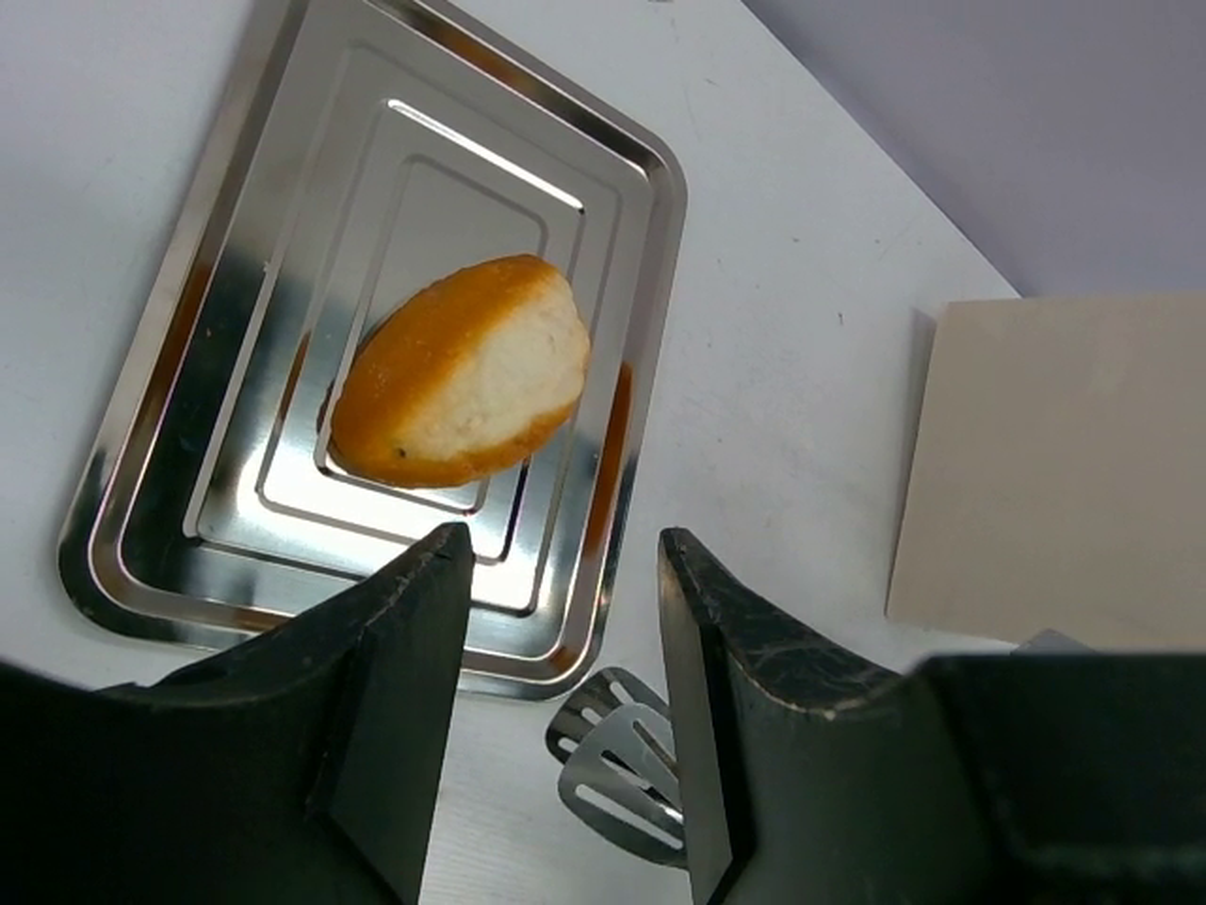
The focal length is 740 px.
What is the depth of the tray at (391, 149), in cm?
38.5
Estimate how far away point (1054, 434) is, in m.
0.518
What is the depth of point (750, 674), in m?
0.074
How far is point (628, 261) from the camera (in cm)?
46.1
